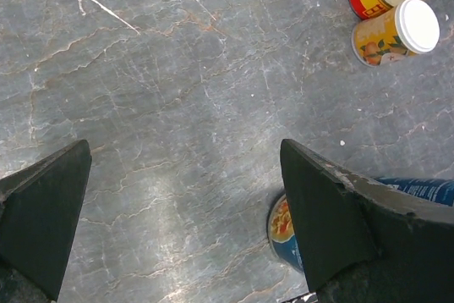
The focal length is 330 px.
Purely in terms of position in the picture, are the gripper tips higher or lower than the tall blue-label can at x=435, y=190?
Higher.
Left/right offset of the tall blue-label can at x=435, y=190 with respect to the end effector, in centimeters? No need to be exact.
Right by 25cm.
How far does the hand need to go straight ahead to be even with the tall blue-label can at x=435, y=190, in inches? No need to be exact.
Roughly 2in.
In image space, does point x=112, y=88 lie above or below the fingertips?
Above.
